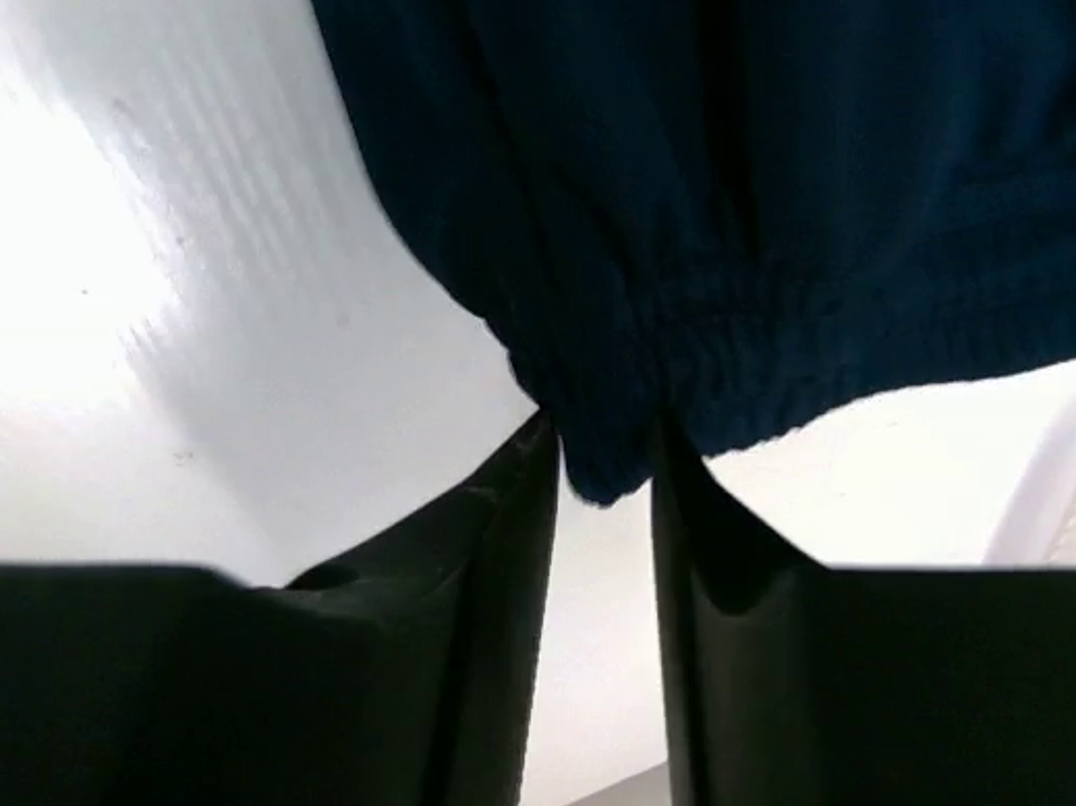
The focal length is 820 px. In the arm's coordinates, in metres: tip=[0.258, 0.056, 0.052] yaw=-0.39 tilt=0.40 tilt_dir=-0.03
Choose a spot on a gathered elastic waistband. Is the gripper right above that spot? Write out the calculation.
Gathered elastic waistband: at (824, 328)
Where the gripper would land: (581, 382)
Gap right in the image ≈ 0.056 m
Gap up in the image ≈ -0.007 m (measured parallel to the ground, though from here the point appears above the landing spot)
Image right, in the arm's axes = (cos(yaw), sin(yaw)) = (cos(-0.39), sin(-0.39)) = (0.925, -0.380)
Image up, in the arm's axes = (-sin(yaw), cos(yaw)) = (0.380, 0.925)
Move = gap right · image right + gap up · image up = 0.056 · (0.925, -0.380) + (-0.007) · (0.380, 0.925) = (0.049, -0.028) m
Goal = tip + move = (0.258, 0.056) + (0.049, -0.028) = (0.307, 0.028) m
Distance to move = √(0.049² + (-0.028)²) = 0.056 m
Lined up (within 0.02 m)? 0.056 ≥ 0.02, so no
